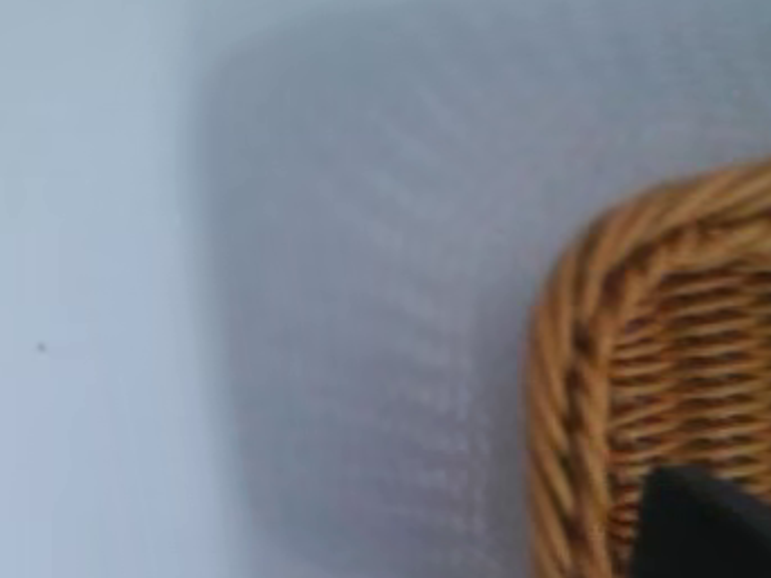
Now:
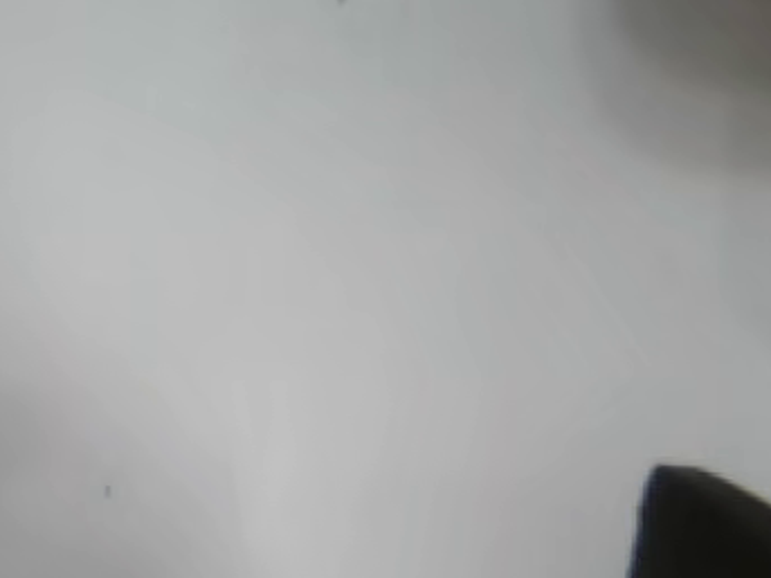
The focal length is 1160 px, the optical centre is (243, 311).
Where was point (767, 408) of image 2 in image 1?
out of view
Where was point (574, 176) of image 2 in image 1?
out of view
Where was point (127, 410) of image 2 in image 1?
out of view
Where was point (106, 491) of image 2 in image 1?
out of view
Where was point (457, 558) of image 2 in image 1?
out of view
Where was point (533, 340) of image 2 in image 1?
out of view
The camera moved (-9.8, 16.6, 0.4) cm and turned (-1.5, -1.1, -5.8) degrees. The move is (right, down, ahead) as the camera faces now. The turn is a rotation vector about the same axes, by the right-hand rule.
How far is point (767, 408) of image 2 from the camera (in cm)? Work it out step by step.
In image 1: out of view, so can't triangulate
Depth ≈ 34.1 cm
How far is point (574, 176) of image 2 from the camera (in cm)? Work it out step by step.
In image 1: out of view, so can't triangulate
Depth ≈ 32.6 cm
